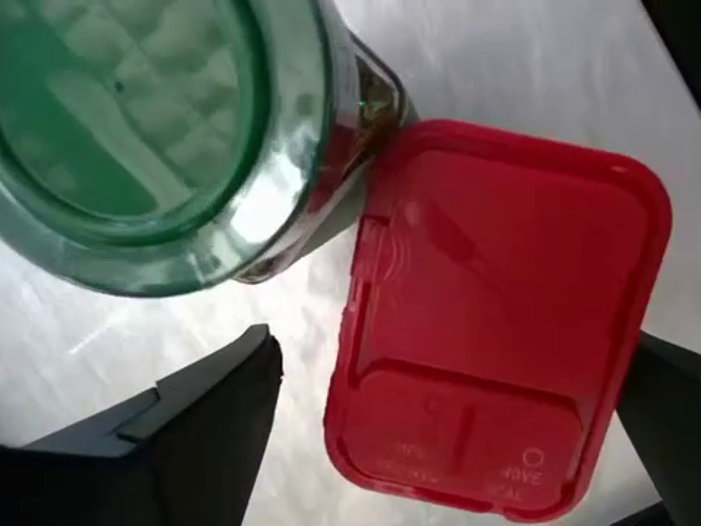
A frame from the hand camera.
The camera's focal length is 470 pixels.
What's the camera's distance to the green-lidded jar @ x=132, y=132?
approximately 5.2 cm
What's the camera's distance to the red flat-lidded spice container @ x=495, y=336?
approximately 7.9 cm
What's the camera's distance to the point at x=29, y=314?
approximately 18.5 cm
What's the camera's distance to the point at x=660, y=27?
approximately 12.8 cm
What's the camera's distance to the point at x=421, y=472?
approximately 8.6 cm
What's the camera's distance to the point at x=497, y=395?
approximately 8.1 cm
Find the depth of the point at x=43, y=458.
approximately 4.7 cm
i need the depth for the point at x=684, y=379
approximately 7.3 cm
